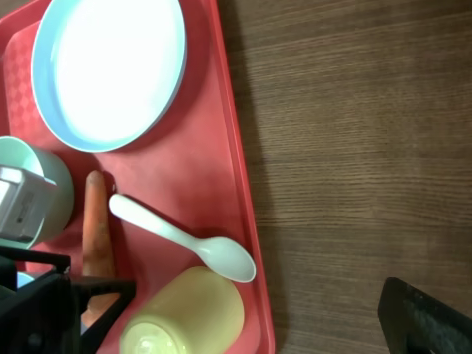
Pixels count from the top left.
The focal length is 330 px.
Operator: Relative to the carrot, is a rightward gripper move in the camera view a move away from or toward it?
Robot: away from
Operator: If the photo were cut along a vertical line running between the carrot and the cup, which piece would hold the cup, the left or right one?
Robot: left
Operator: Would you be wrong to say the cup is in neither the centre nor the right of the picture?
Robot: no
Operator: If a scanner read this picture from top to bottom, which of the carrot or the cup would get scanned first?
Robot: the cup
